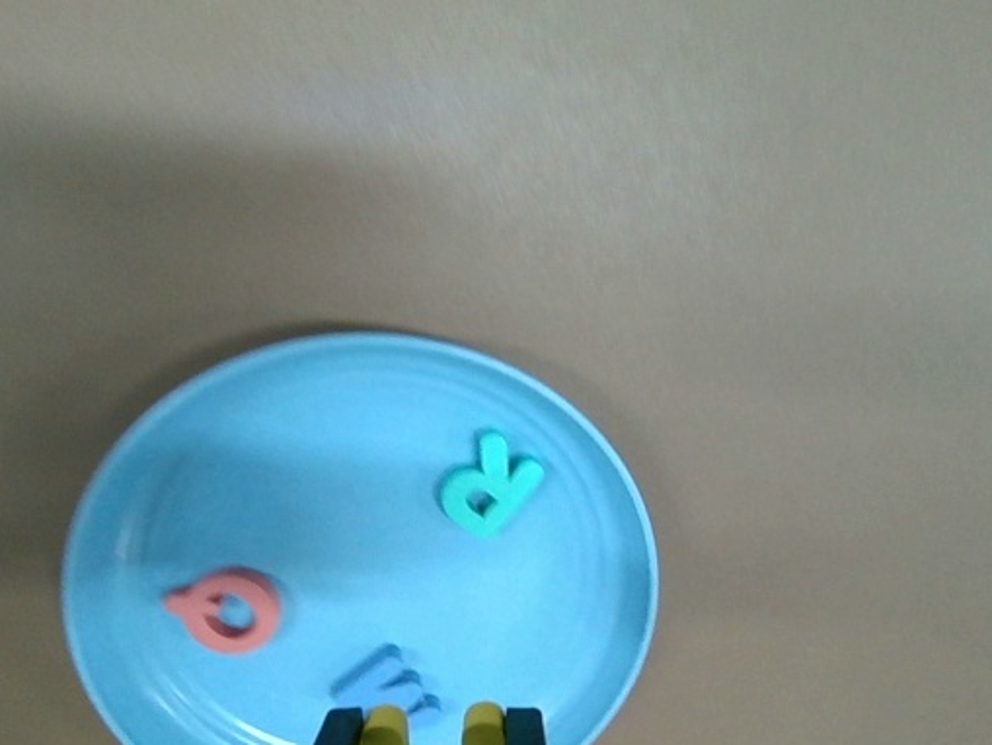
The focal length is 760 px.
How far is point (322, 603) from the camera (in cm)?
27.3
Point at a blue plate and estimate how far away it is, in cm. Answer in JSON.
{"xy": [299, 467], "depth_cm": 25.2}
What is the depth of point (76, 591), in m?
0.24
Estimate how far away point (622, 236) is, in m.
0.24
